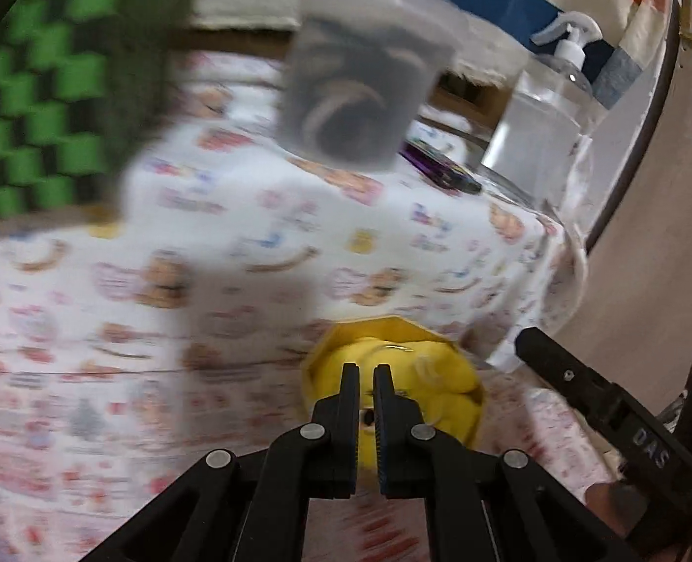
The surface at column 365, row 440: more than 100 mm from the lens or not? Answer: yes
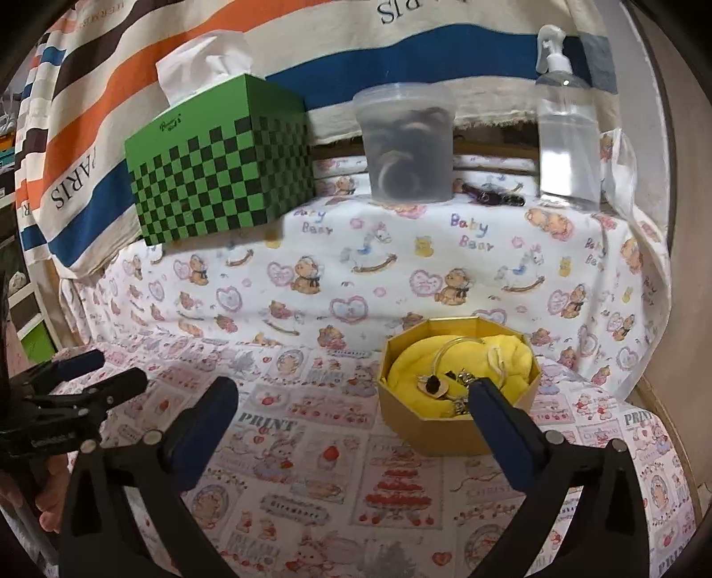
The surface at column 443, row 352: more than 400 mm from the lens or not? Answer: no
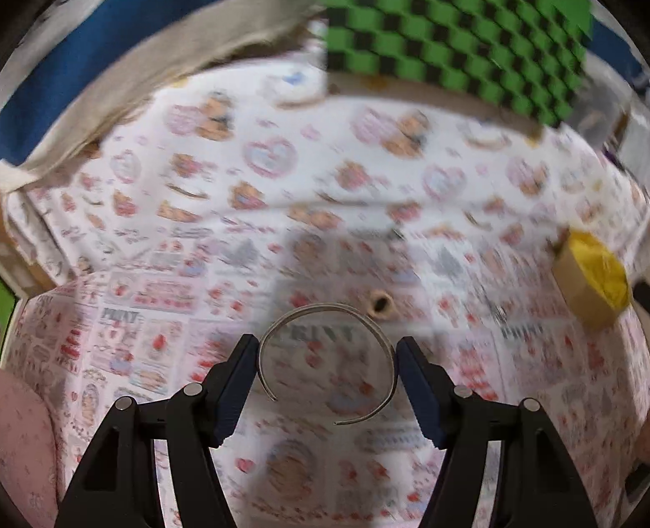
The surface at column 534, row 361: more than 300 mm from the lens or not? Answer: no
